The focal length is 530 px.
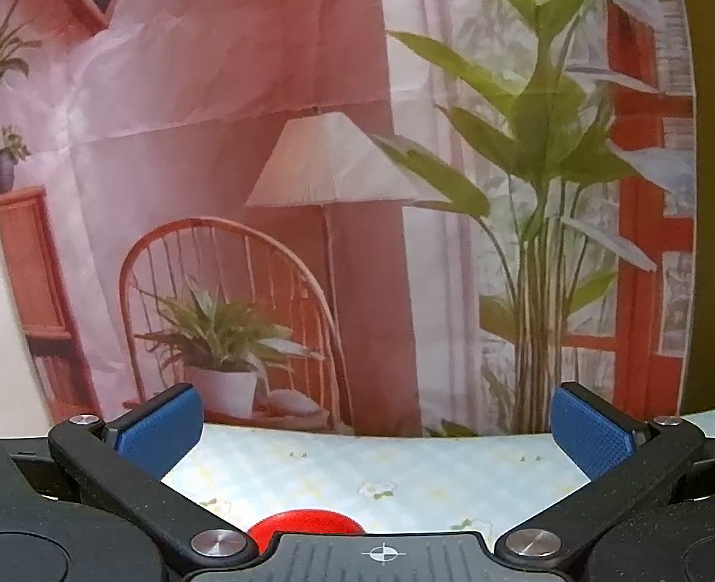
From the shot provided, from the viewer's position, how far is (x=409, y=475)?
645mm

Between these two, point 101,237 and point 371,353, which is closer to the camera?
point 371,353

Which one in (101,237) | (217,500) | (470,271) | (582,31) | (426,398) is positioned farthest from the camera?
(101,237)

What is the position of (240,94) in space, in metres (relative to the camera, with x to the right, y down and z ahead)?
(-0.168, -0.276, 0.713)

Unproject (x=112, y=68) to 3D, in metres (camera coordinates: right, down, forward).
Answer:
(-0.409, -0.359, 0.762)

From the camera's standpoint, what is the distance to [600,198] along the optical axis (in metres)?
0.619

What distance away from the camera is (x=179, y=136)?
763 millimetres

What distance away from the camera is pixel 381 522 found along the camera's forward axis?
567 millimetres

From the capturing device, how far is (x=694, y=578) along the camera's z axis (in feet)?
0.147

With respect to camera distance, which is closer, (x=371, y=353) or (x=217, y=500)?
(x=217, y=500)

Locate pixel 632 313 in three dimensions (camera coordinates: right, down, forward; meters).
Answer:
(0.366, 0.034, 0.650)

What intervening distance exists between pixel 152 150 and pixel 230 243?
200mm

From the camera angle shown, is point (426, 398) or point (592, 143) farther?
point (426, 398)

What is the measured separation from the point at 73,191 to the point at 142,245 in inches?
7.27

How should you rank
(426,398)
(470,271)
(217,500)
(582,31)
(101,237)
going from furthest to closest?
(101,237) > (426,398) > (470,271) > (217,500) > (582,31)

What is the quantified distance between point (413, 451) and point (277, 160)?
0.440m

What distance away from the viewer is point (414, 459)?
682 mm

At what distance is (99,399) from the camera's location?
1.011m

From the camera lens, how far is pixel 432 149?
664 mm

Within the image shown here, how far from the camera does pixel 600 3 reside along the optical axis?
53.9cm

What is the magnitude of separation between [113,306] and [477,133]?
69.7 cm

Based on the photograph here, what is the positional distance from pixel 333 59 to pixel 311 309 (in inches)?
14.10

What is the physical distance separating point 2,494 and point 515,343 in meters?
0.710
